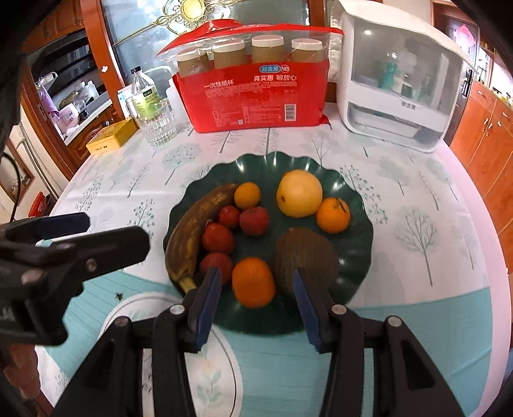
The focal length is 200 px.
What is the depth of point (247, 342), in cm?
16.6
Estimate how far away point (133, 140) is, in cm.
44.6
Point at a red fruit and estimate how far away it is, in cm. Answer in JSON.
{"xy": [216, 261], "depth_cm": 18.2}
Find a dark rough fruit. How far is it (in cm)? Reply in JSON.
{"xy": [305, 253], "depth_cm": 15.2}
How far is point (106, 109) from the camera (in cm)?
102.6
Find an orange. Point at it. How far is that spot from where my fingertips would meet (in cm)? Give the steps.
Where the fingertips would meet: pixel (258, 274), depth ≈ 12.9 cm
Orange: pixel (253, 282), depth ≈ 15.9 cm
Ahead = object depth - fingertip depth = 15.9 - 12.9 = 3.0 cm
Right of the fingertips ≈ -0.4 cm
Down from the fingertips ≈ 1.5 cm
Total distance = √(ahead² + right² + down²) = √(3.0² + (-0.4)² + 1.5²) = 3.4 cm
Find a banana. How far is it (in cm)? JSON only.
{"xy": [196, 228], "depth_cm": 20.3}
